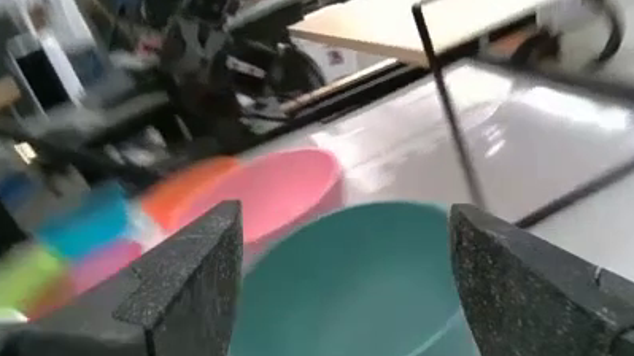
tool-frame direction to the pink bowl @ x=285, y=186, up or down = down
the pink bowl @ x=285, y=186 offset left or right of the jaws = left 0.025 meters
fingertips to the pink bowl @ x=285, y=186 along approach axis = 0.346 meters
